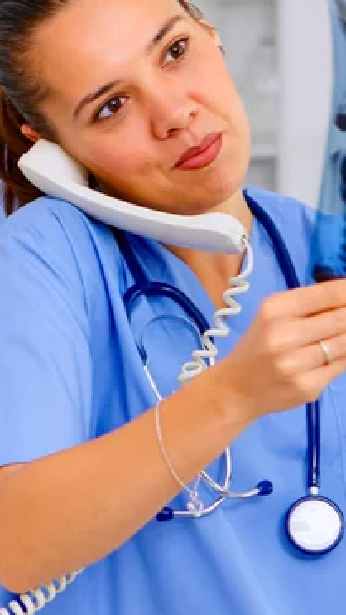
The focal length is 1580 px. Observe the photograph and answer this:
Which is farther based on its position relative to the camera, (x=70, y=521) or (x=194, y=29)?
(x=194, y=29)

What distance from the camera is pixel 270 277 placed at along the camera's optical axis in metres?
1.79

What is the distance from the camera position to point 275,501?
161 centimetres

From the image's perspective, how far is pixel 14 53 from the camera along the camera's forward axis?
173cm

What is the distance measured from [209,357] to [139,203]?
0.20 meters

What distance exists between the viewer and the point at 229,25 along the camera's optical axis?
4.59 m

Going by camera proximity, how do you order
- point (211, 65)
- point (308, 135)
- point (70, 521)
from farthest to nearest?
point (308, 135), point (211, 65), point (70, 521)

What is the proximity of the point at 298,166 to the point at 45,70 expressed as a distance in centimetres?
266

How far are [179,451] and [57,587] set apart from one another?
27cm

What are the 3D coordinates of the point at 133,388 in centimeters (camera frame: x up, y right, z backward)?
(-8, -4, -162)

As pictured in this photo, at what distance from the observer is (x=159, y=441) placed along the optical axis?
1.38 m

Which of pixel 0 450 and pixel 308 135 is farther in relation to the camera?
pixel 308 135

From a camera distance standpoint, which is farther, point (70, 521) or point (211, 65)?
point (211, 65)

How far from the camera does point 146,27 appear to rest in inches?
65.7

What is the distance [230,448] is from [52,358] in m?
0.22

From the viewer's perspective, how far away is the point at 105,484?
4.58 feet

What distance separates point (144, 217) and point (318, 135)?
2.77m

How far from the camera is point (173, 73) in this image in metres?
1.68

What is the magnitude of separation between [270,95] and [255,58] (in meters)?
0.15

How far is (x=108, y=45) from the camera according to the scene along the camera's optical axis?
165 cm

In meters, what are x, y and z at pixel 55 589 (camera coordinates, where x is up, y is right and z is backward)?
(-0.28, -0.12, -1.56)

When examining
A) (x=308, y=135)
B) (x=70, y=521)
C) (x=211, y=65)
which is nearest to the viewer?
(x=70, y=521)

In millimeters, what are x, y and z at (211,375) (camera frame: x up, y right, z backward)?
(-59, 33, -1369)
